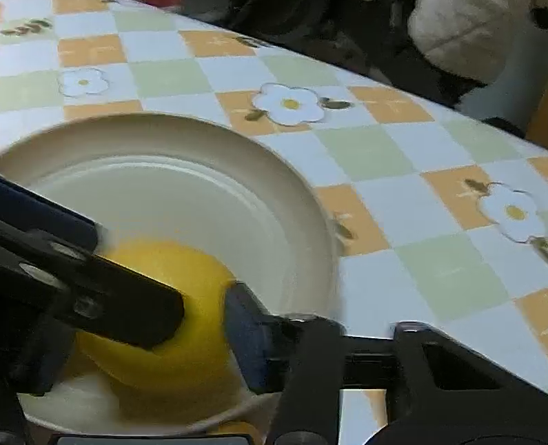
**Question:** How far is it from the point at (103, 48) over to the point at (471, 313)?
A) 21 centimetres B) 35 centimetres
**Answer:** B

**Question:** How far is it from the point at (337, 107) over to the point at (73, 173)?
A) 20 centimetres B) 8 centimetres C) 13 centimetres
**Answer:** A

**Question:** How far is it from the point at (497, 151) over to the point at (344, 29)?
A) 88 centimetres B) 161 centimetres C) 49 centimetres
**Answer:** A

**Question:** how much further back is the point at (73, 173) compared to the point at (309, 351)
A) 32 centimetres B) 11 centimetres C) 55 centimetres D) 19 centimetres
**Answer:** D

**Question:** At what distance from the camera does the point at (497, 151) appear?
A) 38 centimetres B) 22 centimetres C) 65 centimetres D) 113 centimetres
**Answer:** A

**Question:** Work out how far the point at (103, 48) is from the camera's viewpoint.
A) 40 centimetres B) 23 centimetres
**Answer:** A

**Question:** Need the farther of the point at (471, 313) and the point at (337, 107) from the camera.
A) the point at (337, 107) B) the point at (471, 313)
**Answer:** A

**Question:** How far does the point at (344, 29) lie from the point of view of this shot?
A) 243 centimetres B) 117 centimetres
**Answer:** B

